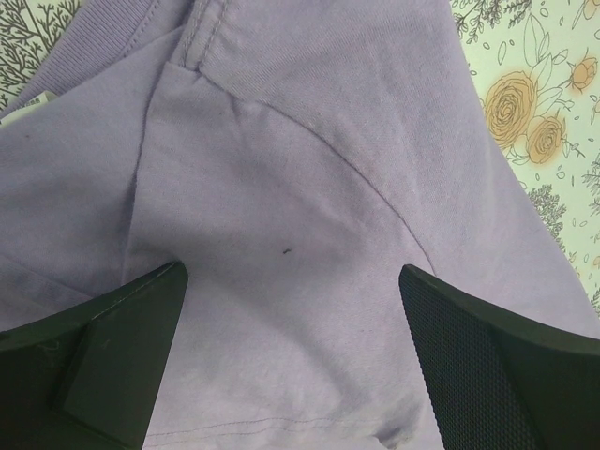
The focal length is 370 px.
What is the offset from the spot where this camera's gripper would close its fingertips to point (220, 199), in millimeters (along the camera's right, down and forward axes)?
(-27, -30, -2)

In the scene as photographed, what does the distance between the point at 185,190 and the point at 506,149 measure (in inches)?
6.84

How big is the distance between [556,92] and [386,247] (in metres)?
0.130

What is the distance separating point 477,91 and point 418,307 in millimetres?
117

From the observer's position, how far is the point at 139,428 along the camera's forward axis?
11.0 centimetres

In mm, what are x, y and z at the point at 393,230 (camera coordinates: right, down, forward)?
(50, 1, 182)

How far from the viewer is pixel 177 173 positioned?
0.450 ft

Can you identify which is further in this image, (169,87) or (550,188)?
(550,188)

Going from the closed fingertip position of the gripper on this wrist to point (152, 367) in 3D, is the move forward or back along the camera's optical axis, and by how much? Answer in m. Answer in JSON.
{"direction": "back", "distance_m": 0.031}

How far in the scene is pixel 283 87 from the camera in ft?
0.457

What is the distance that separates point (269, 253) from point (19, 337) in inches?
4.03

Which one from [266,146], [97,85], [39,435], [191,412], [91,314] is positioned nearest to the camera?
[39,435]

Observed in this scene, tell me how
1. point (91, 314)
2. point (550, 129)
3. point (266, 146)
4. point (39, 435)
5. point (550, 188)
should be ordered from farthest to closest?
1. point (550, 188)
2. point (550, 129)
3. point (266, 146)
4. point (91, 314)
5. point (39, 435)

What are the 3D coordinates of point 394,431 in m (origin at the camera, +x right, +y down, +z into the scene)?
(0.071, 0.142, 0.255)

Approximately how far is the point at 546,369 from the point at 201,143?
12.2cm

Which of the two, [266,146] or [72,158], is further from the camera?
[266,146]

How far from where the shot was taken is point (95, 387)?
0.280ft

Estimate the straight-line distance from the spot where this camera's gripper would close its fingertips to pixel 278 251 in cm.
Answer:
1.9

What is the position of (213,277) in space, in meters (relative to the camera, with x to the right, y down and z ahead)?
(-0.034, 0.021, 0.159)

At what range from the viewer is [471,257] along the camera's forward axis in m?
0.220

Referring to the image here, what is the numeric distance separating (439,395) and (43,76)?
155 millimetres

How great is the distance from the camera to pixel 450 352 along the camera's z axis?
10.2 centimetres

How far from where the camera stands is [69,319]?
0.288 ft

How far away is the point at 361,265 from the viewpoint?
186mm

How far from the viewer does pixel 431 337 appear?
0.381 ft

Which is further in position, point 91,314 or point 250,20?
point 250,20

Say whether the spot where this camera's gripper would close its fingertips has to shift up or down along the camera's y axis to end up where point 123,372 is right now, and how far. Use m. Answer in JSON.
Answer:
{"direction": "down", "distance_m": 0.021}
